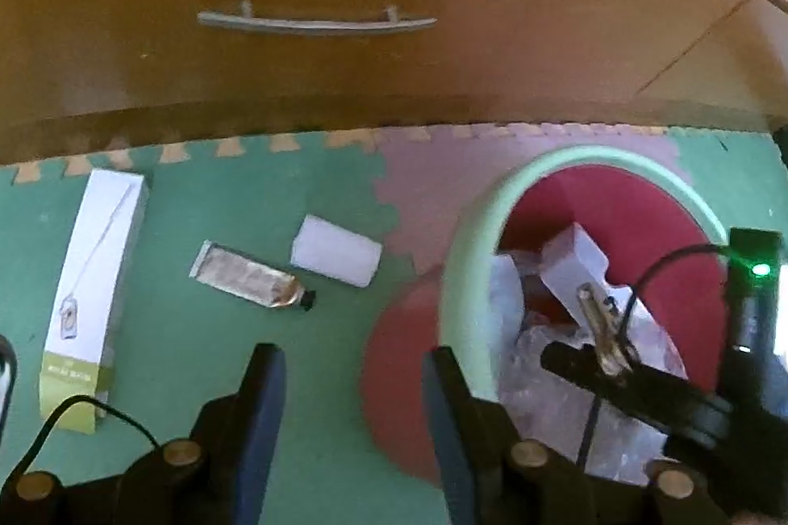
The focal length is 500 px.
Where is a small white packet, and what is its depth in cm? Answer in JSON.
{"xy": [335, 252], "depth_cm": 46.8}
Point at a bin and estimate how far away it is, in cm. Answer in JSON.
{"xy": [475, 238], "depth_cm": 22.5}
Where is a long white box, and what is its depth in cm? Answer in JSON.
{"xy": [96, 294], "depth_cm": 37.0}
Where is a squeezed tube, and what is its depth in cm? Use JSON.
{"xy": [253, 286], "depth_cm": 44.3}
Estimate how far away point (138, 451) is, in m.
0.371
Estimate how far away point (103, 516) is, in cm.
6.7
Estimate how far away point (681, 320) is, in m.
0.309
